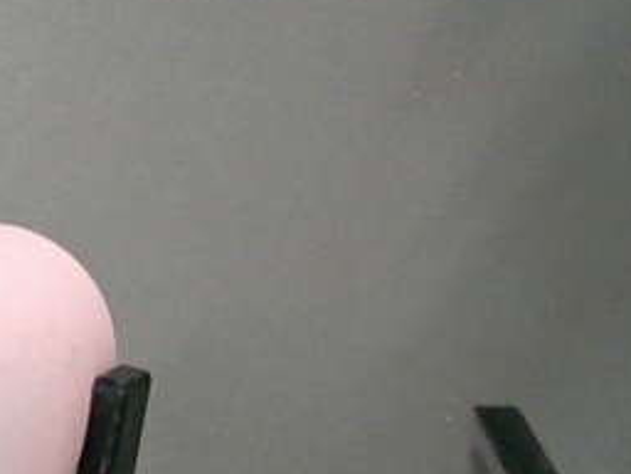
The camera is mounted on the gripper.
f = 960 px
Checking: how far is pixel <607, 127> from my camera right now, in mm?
590
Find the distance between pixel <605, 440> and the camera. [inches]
26.4
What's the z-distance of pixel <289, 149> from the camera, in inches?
23.6
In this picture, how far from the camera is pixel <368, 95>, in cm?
58.5
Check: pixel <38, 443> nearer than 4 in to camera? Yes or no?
no
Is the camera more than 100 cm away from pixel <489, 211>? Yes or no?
no
